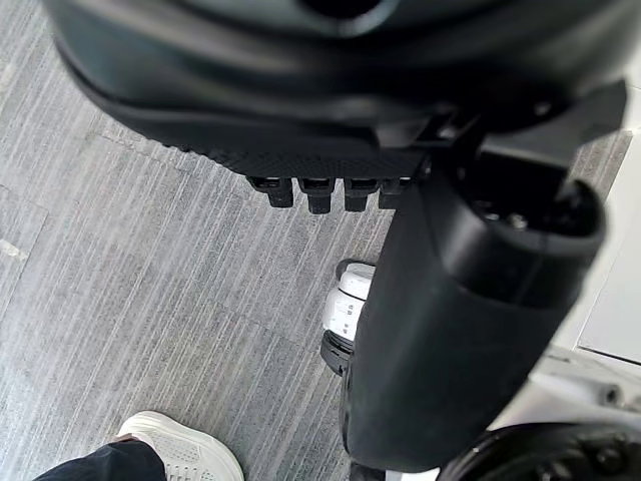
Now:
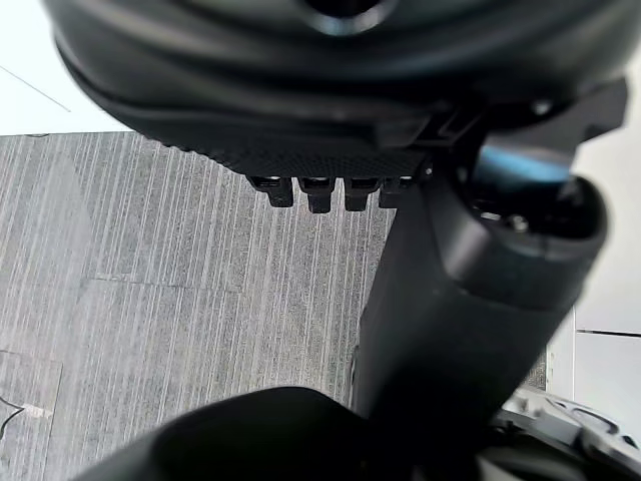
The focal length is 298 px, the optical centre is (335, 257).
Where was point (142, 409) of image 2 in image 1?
[117, 281]
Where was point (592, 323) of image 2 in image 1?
[601, 342]
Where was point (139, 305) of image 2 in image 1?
[140, 178]
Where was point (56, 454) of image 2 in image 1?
[21, 297]
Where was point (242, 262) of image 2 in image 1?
hidden
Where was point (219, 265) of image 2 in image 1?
hidden
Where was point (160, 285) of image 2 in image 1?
[166, 164]
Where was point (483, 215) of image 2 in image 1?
on the gripper
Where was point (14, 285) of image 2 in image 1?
[19, 117]
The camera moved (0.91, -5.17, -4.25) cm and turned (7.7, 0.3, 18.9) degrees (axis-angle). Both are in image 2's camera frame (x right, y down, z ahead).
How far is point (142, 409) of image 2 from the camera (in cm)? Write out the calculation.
Match in image 1: (117, 281)
Lens distortion: small
Without the rotation = (117, 281) rotated by (-7.7, -0.3, -18.9) degrees = (134, 395)
Parallax in y = 395 - 409 = -14 px
Pixels from centre = 395 - 257 = 138 px
Depth = (focal length · move down - pixels from centre · move ahead) / parallax = (298 · (-5.17) - 138 · (-4.25)) / (-14) = (-1540.66 - (-586.5)) / (-14) = -954.16 / (-14) = 68.2 cm
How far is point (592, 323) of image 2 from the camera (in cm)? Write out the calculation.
Match in image 1: (601, 342)
Lens distortion: small
Without the rotation = (601, 342) rotated by (-7.7, -0.3, -18.9) degrees = (626, 291)
Parallax in x = 626 - 592 = 34 px
Pixels from centre = 626 - 335 = 291 px
Depth = (focal length · move right - pixels from centre · move ahead) / parallax = (298 · 0.91 - 291 · (-4.25)) / 34 = (271.18 - (-1236.75)) / 34 = 1507.93 / 34 = 44.4 cm
